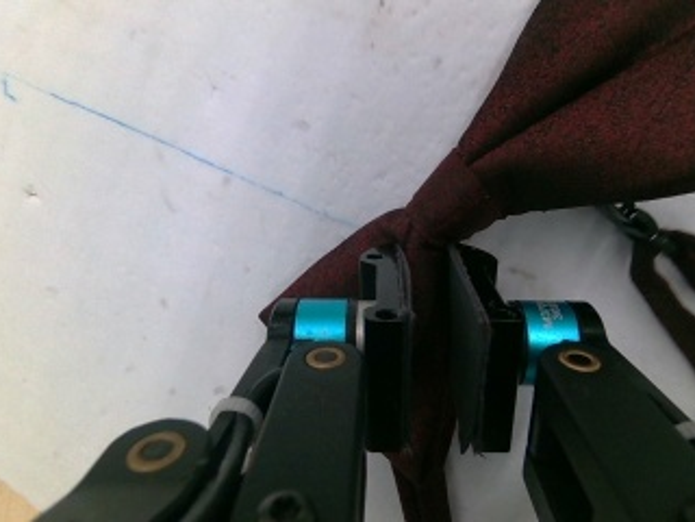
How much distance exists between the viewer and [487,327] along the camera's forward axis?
0.073 meters

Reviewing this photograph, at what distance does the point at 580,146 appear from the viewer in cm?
7.7

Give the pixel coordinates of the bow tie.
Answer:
(589, 120)

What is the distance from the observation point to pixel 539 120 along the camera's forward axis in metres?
0.082

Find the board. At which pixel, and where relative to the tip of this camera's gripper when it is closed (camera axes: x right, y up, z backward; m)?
(135, 218), offset (-0.080, 0.019, -0.031)

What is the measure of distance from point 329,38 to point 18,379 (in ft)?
0.483

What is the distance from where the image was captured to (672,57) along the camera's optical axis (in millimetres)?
72

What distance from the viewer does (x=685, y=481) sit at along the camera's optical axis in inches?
1.84

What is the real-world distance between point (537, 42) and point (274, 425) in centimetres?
7.7

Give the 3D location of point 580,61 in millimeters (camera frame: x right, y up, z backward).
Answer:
(40, 34, -77)

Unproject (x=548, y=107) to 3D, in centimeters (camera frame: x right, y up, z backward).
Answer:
(3.6, 2.8, -8.2)

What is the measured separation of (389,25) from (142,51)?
0.073m

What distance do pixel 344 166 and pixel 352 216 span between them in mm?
13

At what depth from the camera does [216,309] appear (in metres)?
0.136

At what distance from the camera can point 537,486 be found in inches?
2.89

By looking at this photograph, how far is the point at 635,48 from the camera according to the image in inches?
2.91

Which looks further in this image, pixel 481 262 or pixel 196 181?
pixel 196 181

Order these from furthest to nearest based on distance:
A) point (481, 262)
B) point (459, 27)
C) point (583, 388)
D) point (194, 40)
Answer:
point (194, 40) > point (459, 27) > point (481, 262) > point (583, 388)

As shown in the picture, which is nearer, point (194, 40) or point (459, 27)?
point (459, 27)
